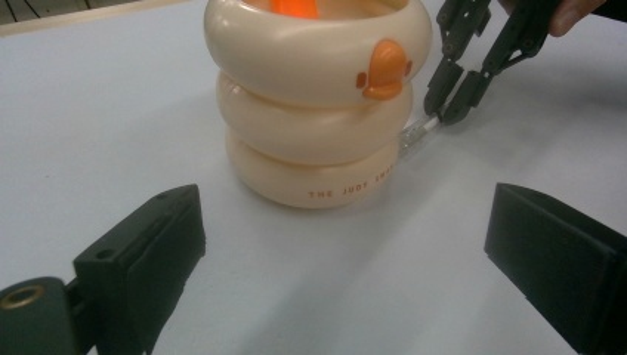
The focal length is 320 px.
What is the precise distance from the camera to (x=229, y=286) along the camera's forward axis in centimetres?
14.8

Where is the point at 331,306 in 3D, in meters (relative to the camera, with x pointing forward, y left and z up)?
(0.144, -0.008, -0.058)

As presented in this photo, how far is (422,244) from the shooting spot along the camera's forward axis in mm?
168

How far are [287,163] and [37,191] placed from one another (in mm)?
147

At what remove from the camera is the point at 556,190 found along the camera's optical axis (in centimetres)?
20.0

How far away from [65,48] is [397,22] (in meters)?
0.323

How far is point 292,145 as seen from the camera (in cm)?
13.9

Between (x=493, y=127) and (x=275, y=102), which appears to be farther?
(x=493, y=127)

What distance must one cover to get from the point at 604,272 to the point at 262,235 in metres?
0.135

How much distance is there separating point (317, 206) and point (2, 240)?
0.157 meters

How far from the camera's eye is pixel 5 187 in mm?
181

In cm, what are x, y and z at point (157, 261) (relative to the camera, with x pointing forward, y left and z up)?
(6.9, 3.4, -1.8)

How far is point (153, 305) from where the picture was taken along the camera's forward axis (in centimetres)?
6.7

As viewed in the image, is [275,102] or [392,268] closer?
[275,102]

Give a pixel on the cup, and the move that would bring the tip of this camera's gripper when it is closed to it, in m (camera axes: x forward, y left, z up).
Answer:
(318,95), offset (0.005, 0.008, 0.038)

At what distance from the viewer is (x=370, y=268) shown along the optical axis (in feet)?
0.517

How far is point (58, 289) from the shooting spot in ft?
0.186

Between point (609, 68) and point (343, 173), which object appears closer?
point (343, 173)
